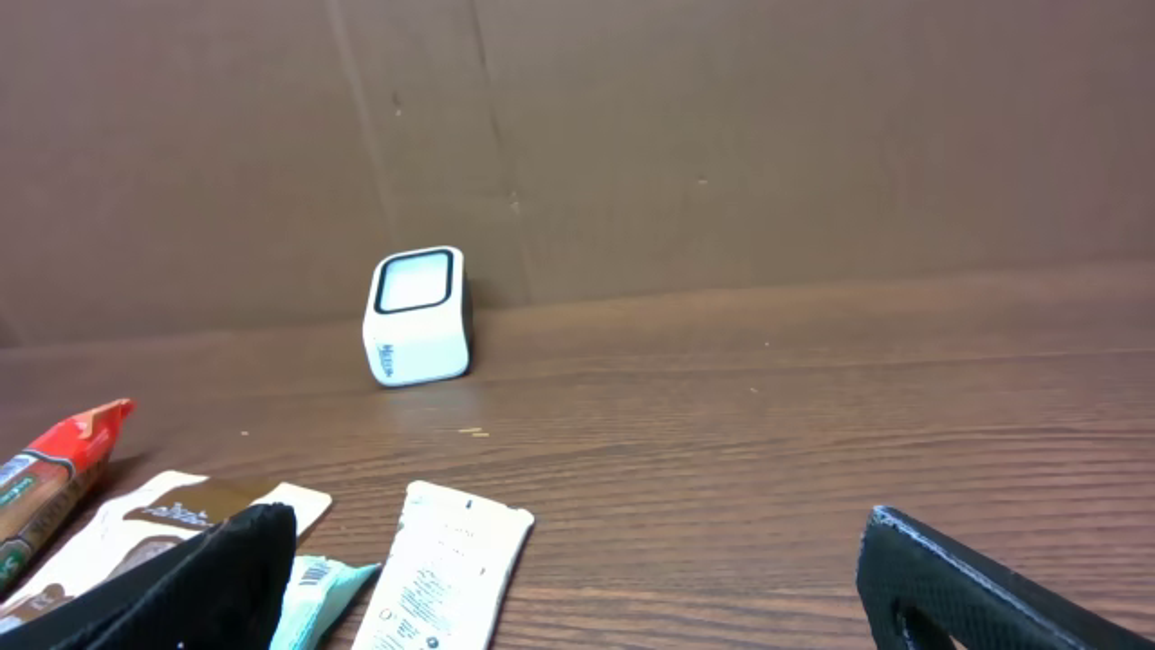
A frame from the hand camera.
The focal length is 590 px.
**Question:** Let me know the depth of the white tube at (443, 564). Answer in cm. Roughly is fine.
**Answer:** 29 cm

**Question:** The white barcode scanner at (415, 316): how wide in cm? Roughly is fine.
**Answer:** 9 cm

